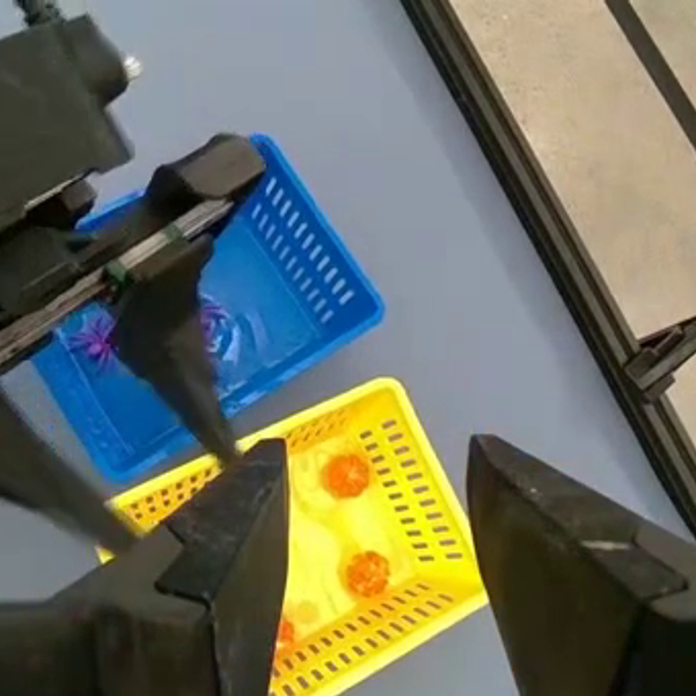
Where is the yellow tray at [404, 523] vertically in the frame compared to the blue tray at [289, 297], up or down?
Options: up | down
down
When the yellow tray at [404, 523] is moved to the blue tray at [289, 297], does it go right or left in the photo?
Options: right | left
left
